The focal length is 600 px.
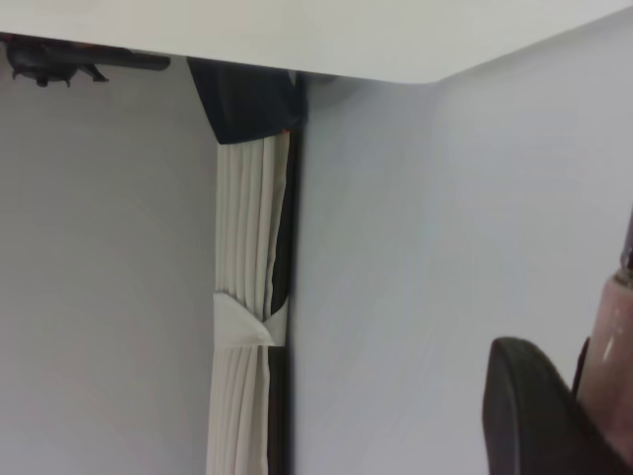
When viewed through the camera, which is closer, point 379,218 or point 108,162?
point 379,218

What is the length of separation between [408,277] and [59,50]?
2.587 feet

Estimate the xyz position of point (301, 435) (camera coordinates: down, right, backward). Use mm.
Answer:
(339, -39, -1077)

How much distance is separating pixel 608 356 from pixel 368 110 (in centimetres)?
74.5

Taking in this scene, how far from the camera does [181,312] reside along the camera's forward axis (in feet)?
4.201

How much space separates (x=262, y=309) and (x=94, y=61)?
1.818ft

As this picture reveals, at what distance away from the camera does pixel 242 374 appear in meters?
1.147

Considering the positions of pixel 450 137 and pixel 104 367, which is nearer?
pixel 450 137

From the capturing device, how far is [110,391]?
122.2 centimetres

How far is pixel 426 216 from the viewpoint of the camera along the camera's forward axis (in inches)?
25.93

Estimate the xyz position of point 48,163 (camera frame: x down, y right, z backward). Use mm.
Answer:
(-160, -541, -1206)

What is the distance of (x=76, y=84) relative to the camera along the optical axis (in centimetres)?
123.4

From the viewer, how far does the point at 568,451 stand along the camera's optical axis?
0.084 meters

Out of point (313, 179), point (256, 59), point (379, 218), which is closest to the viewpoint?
point (256, 59)

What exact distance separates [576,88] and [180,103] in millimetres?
1008

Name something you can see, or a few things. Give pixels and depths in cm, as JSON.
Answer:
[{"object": "pink handle", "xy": [610, 342], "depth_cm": 11.3}]

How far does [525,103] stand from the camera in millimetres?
500

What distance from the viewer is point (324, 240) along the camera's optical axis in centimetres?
99.5
